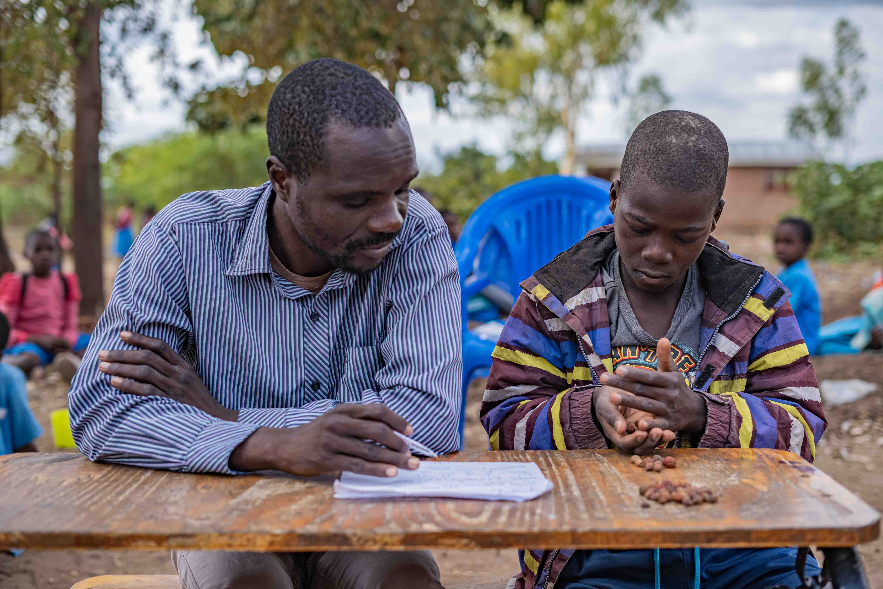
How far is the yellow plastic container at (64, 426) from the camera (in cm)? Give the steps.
Opposite edges: (58, 409), (65, 448)
True size ≈ 23.5 cm
Size in the image = √((65 - 58)² + (448 - 409)²) = 40 px
Focal length ≈ 760 px
Distance = focal length · true size / size in the image = 760 · 23.5 / 40 = 446.5 cm
